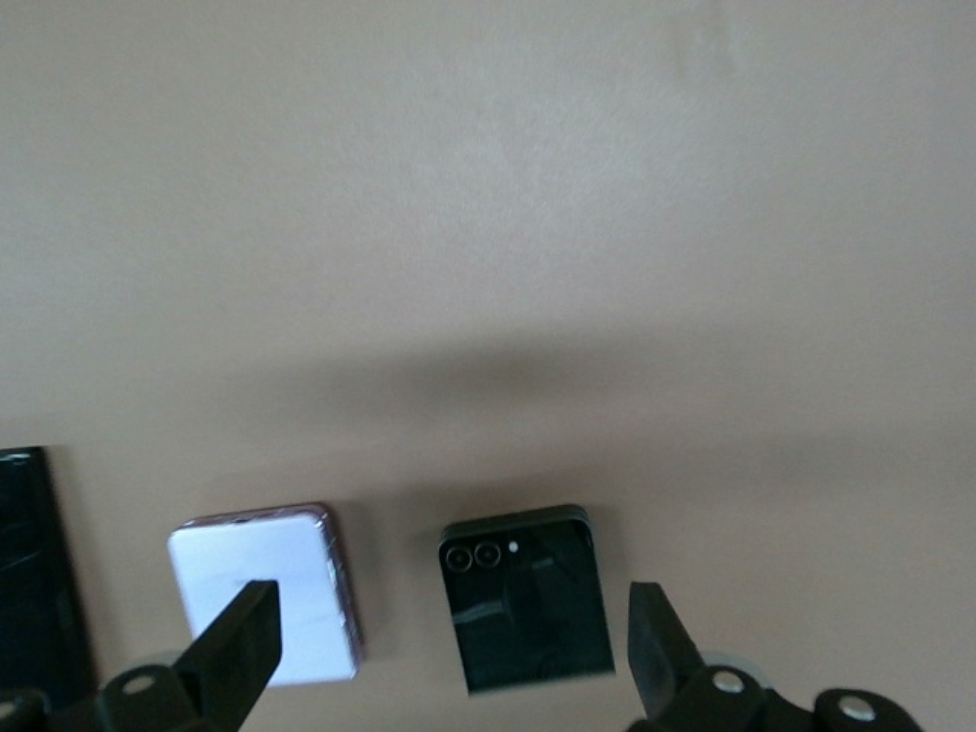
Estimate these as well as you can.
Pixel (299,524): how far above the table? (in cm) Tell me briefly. Pixel (299,524) is 1.6 cm above the table.
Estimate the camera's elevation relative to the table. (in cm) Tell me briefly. The lens's height over the table is 26.1 cm.
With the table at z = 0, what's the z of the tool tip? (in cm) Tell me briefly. The fingertips are 11.2 cm off the table.
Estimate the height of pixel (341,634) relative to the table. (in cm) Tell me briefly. Relative to the table, the height of pixel (341,634) is 1.6 cm.
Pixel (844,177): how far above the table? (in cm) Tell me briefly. Pixel (844,177) is 0.0 cm above the table.
